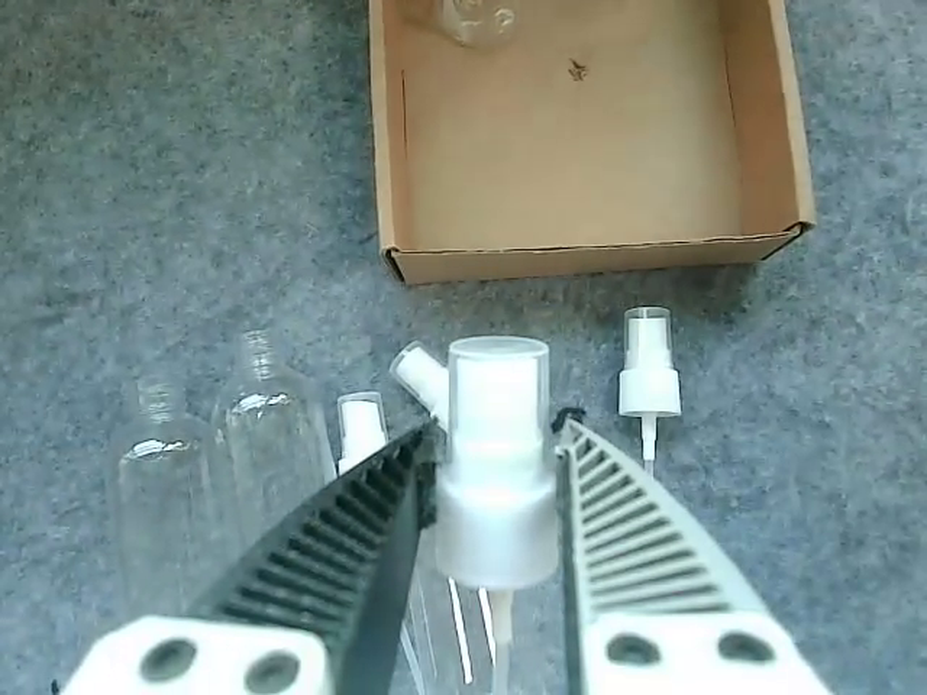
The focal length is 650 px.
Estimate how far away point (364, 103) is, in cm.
29.2
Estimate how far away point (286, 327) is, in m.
0.28
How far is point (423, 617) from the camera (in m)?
0.25
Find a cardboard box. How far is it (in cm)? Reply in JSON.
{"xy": [629, 136], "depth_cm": 28.0}
